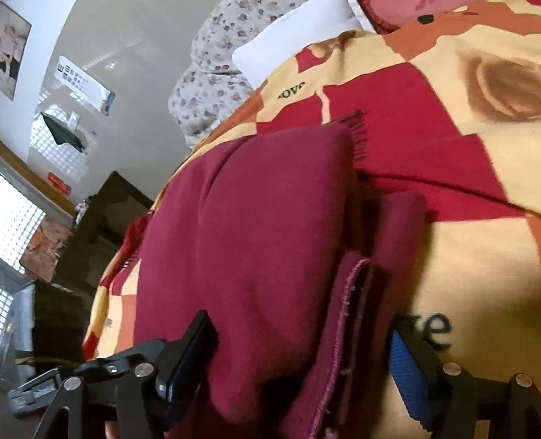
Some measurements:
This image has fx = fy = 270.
<question>Any bed blanket in view? Yes or no?</question>
<answer>Yes.</answer>
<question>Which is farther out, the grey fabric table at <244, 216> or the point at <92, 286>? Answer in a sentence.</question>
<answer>I can't tell, because I don't see any grey fabric table.</answer>
